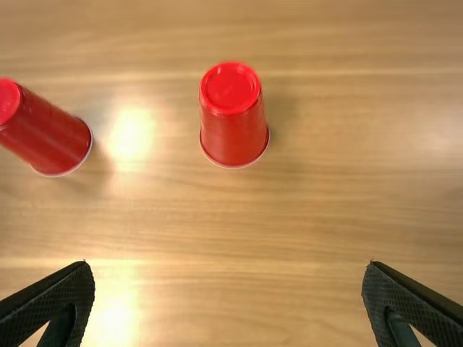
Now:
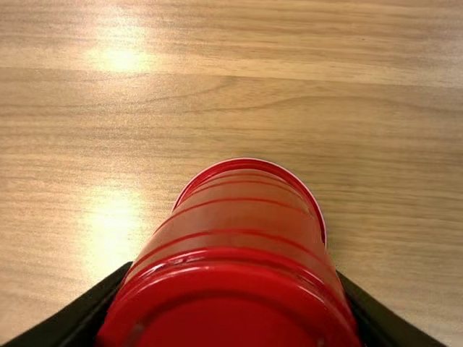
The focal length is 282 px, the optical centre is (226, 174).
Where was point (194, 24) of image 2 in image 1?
[206, 61]
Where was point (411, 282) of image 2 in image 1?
[304, 146]
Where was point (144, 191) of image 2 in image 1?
[186, 120]
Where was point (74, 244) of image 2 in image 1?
[152, 145]
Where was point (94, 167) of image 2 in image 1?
[164, 113]
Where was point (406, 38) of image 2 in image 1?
[286, 60]
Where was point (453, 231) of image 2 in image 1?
[317, 124]
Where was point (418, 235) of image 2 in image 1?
[303, 127]
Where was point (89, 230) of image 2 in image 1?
[160, 139]
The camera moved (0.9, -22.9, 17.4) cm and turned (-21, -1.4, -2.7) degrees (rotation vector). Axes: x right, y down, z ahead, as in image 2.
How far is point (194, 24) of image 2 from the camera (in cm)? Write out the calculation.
Match in image 1: (206, 61)
Lens distortion: small
With the camera's turn undone = (206, 61) rotated by (21, 1.4, 2.7) degrees = (218, -88)
Shift in y = -88 − 24 = -112 px
Pixels from centre = -88 − 174 = -262 px
Depth = (focal length × move down − pixels from centre × move ahead) ÷ shift = (282 × (-22.9) − (-262) × 17.4) ÷ (-112) = (-6457.8 − (-4558.8)) ÷ (-112) = -1899 ÷ (-112) = 17.0 cm
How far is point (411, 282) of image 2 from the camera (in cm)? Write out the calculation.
Match in image 1: (304, 146)
Lens distortion: small
With the camera's turn undone = (304, 146) rotated by (21, 1.4, 2.7) degrees = (325, 36)
Shift in y = 36 − 282 = -246 px
Pixels from centre = 36 − 174 = -138 px
Depth = (focal length × move down − pixels from centre × move ahead) ÷ shift = (282 × (-22.9) − (-138) × 17.4) ÷ (-246) = (-6457.8 − (-2401.2)) ÷ (-246) = -4056.6 ÷ (-246) = 16.5 cm
